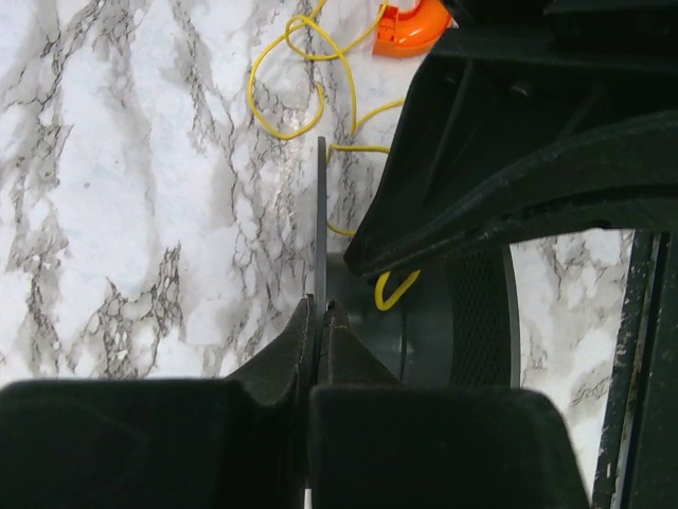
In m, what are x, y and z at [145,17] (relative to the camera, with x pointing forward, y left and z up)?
(0.323, 0.155, 0.191)

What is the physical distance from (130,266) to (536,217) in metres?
0.293

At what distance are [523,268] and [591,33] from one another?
0.946 ft

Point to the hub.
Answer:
(429, 329)

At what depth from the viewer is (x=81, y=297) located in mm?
308

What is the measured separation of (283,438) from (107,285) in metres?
0.307

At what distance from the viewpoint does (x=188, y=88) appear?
32.5cm

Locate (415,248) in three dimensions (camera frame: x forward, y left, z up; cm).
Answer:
(13.5, -2.4, 0.4)

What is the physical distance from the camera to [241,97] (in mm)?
329

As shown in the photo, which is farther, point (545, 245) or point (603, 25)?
point (545, 245)

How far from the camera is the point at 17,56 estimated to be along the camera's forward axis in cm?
31.1

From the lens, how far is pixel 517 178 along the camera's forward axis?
0.102m

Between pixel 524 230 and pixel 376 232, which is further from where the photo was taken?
pixel 376 232

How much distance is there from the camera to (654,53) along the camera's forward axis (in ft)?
0.268

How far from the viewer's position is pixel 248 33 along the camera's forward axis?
0.332 metres

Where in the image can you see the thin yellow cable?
(322, 100)

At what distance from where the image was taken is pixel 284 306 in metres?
0.326

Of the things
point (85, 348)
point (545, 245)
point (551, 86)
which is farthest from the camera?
point (545, 245)

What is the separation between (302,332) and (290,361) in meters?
0.021
